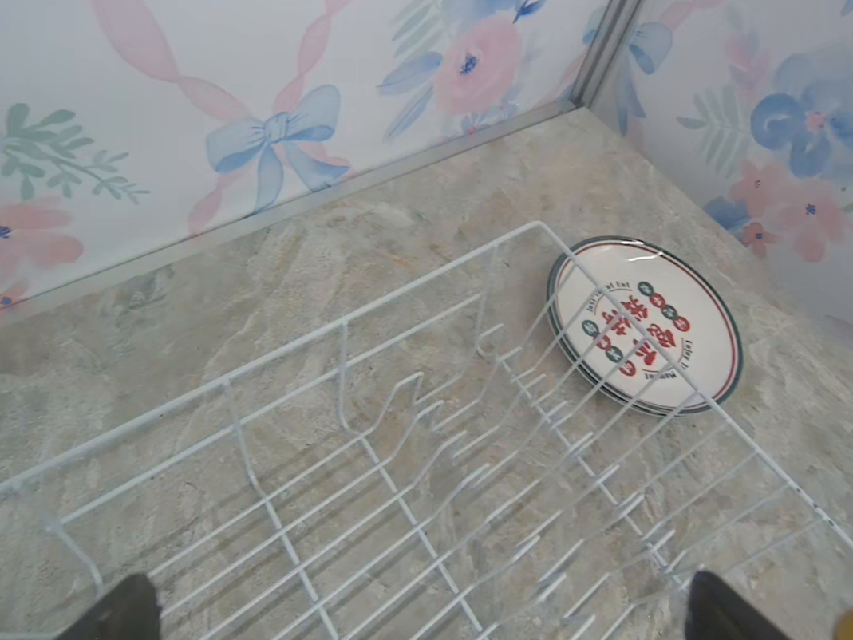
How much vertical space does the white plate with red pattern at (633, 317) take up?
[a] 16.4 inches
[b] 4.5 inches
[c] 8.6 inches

[b] 4.5 inches

